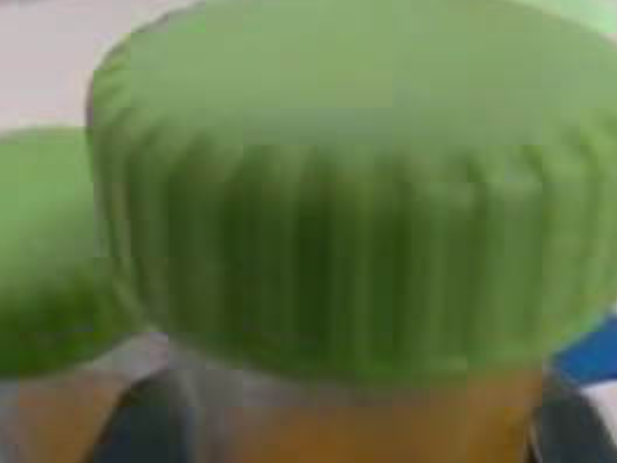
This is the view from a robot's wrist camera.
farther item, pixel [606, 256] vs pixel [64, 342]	Pixel [64, 342].
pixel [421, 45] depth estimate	3 inches.
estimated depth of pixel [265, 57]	3 inches.
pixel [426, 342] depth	2 inches.
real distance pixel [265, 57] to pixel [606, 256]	1 inch.
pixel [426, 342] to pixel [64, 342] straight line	2 inches.
